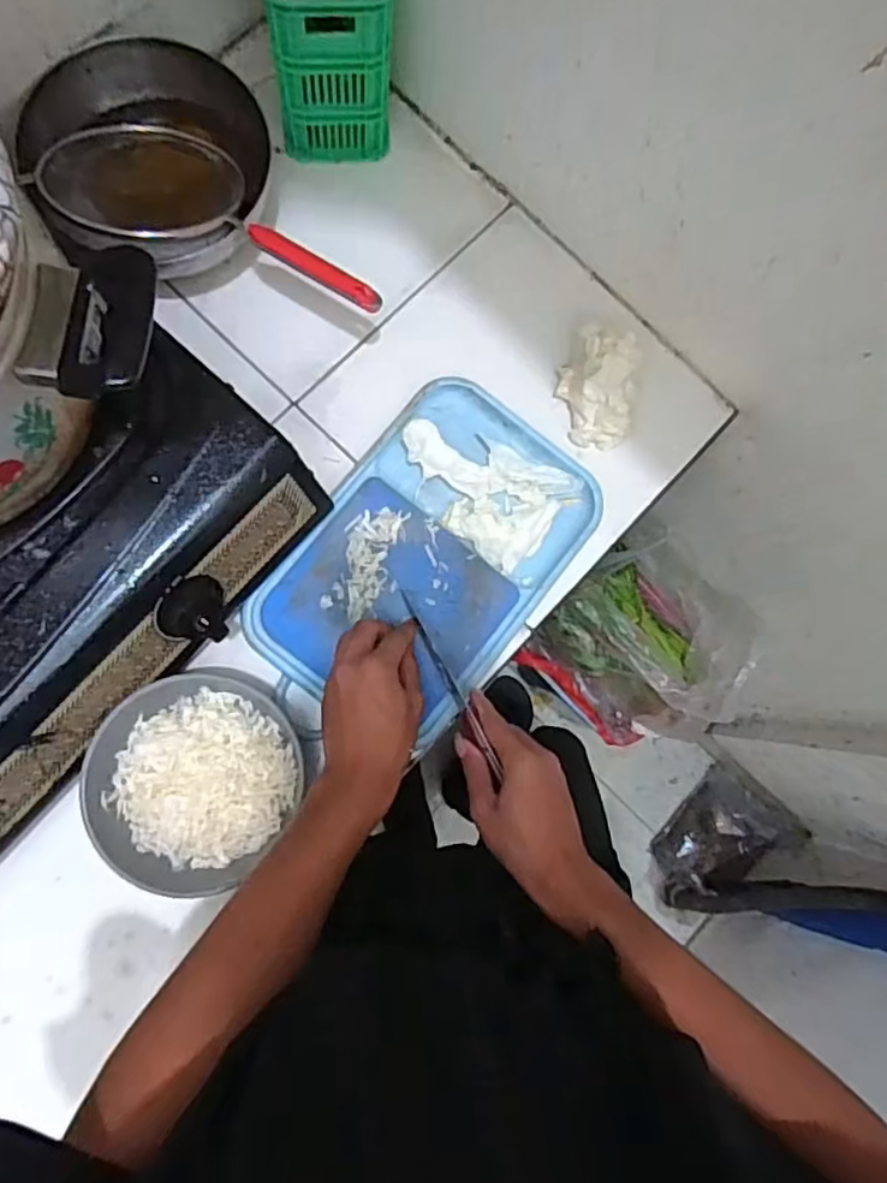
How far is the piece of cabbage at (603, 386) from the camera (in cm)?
64.4
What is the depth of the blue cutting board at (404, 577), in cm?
61.6
